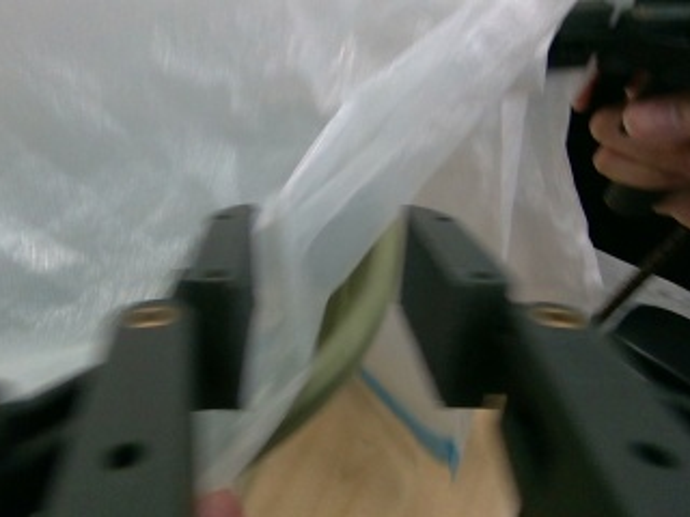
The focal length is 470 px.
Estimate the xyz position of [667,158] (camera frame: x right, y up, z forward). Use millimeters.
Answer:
(146, 46, 226)

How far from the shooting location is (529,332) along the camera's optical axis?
72 millimetres

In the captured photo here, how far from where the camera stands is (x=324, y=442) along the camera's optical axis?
304 millimetres

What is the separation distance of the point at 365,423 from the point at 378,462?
0.027 metres

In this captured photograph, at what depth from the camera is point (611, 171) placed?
252 mm

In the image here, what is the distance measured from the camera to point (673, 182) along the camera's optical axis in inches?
9.35

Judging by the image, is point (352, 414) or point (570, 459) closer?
point (570, 459)

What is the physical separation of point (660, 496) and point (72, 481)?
0.186ft

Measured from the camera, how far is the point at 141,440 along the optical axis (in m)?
0.049

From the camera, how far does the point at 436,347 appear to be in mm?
86

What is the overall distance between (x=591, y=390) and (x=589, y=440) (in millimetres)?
10

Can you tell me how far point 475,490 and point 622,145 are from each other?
0.220 m

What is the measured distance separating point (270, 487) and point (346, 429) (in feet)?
0.209

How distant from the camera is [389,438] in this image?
1.041 ft

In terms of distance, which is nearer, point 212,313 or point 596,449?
point 596,449

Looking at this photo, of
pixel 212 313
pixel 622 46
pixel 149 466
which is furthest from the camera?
pixel 622 46

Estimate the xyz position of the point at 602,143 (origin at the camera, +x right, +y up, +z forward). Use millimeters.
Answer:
(129, 58, 248)

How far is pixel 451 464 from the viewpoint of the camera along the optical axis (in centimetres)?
31.4

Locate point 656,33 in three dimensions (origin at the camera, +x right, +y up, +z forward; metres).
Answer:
(0.113, 0.083, 0.182)

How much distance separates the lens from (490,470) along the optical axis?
31.8 centimetres

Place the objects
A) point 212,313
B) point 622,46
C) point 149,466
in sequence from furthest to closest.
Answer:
1. point 622,46
2. point 212,313
3. point 149,466

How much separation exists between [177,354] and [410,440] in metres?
0.287
